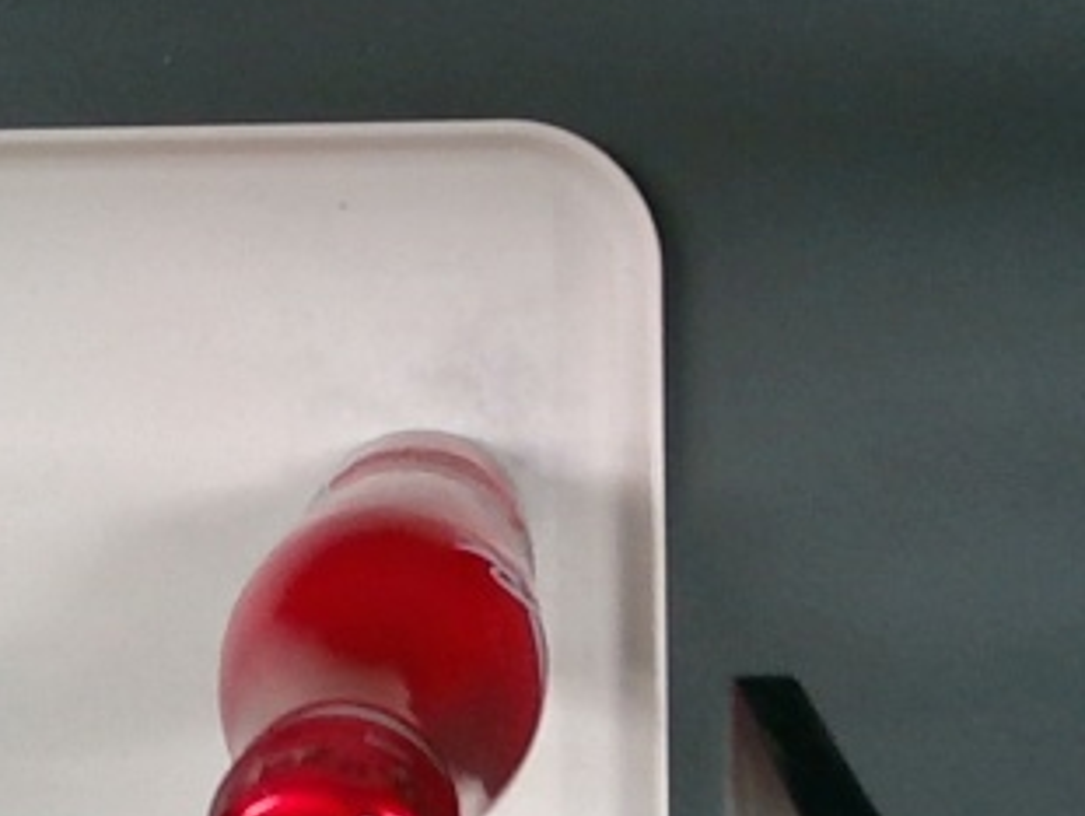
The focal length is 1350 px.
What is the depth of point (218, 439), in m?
0.323
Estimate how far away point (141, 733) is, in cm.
32.1
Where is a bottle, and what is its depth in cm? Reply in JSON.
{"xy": [379, 649], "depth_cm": 18.4}
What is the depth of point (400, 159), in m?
0.321
